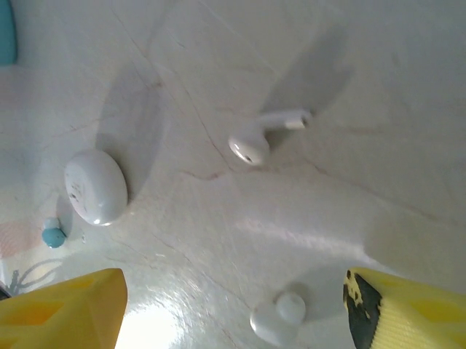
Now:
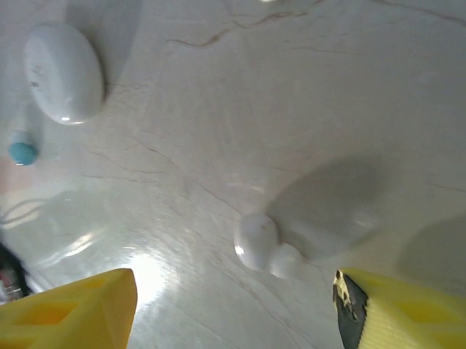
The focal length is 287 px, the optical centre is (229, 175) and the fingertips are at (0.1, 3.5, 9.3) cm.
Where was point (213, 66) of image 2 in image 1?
[215, 193]
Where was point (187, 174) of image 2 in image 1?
[198, 267]
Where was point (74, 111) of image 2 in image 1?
[104, 214]
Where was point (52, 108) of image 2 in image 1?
[86, 214]
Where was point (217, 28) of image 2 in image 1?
[216, 169]
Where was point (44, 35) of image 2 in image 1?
[83, 163]
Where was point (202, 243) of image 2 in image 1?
[215, 323]
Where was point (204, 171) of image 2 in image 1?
[213, 266]
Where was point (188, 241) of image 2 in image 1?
[202, 320]
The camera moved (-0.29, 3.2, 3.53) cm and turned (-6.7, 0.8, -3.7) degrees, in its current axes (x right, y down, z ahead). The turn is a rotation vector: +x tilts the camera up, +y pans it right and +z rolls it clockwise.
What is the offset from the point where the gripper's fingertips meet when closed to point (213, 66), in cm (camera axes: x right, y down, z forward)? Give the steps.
Match in image 1: (215, 193)
Lens distortion: small
Without the rotation = (215, 193) rotated by (6.7, -0.8, 3.7) degrees = (211, 158)
Disparity in y = 158 - 66 = 92 px
Pixels from centre = 158 - 175 = -17 px
Depth = (focal length * move down - pixels from centre * move ahead) / disparity = (287 * 3.2 - (-17) * 3.53) / 92 = (918.4 - (-60.01)) / 92 = 978.41 / 92 = 10.6 cm
Right of the camera = (x - centre x) * depth / focal length = (213 - 229) * 10.6 / 287 = -0.6 cm
Down from the camera = (y - centre y) * depth / focal length = (66 - 175) * 10.6 / 287 = -4.0 cm
Offset = (right, down, depth) - fingertips = (-0.6, -4.0, 10.6) - (0.1, 3.5, 9.3) = (-0.7, -7.5, 1.3) cm
Would closing now pinch that exact spot? no
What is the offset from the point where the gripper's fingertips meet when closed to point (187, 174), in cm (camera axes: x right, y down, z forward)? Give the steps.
Match in image 1: (198, 267)
Lens distortion: small
Without the rotation = (198, 267) rotated by (6.7, -0.8, 3.7) degrees = (190, 229)
Disparity in y = 229 - 174 = 55 px
Pixels from centre = 229 - 175 = 54 px
Depth = (focal length * move down - pixels from centre * move ahead) / disparity = (287 * 3.2 - 54 * 3.53) / 55 = (918.4 - 190.62) / 55 = 727.78 / 55 = 13.2 cm
Right of the camera = (x - centre x) * depth / focal length = (187 - 229) * 13.2 / 287 = -1.9 cm
Down from the camera = (y - centre y) * depth / focal length = (174 - 175) * 13.2 / 287 = 0.0 cm
Offset = (right, down, depth) - fingertips = (-1.9, 0.0, 13.2) - (0.1, 3.5, 9.3) = (-2.0, -3.5, 3.9) cm
Would closing now pinch that exact spot? no
